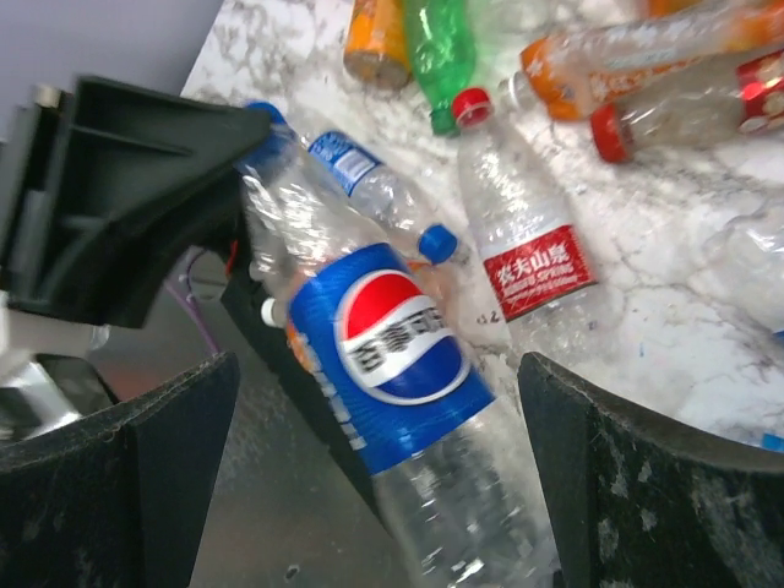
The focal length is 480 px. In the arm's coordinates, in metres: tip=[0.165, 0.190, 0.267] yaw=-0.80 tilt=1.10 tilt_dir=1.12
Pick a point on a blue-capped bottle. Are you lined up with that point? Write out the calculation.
Blue-capped bottle: at (442, 446)
Spot straight below the gripper: (426, 359)
Gap right in the image ≈ 0.003 m
Gap up in the image ≈ -0.031 m
Image right, in the arm's axes = (cos(yaw), sin(yaw)) = (cos(-0.80), sin(-0.80)) = (0.697, -0.717)
Image up, in the arm's axes = (-sin(yaw), cos(yaw)) = (0.717, 0.697)
Move = gap right × image right + gap up × image up = 0.003 × (0.697, -0.717) + (-0.031) × (0.717, 0.697) = (-0.020, -0.024) m
Target = tip + move = (0.165, 0.190) + (-0.020, -0.024) = (0.145, 0.166) m
Length of the move = √((-0.020)² + (-0.024)²) = 0.031 m
Lined up (within 0.02 m)? 0.031 ≥ 0.02, so no
